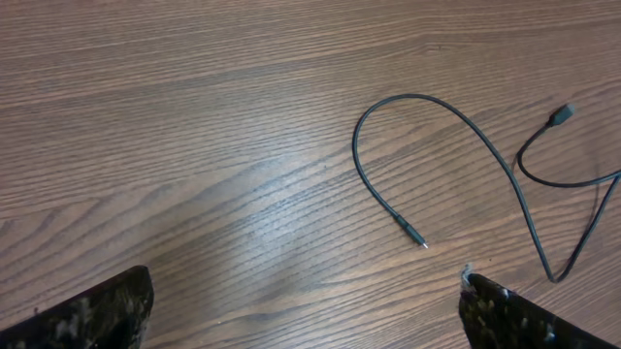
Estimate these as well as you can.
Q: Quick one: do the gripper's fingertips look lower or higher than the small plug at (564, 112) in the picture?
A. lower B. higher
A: A
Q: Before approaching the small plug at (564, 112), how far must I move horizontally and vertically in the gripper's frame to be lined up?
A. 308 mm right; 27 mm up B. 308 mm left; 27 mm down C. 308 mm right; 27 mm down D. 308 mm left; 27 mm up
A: C
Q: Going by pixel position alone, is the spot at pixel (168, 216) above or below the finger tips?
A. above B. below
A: A
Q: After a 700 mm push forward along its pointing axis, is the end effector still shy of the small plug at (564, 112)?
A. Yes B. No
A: B
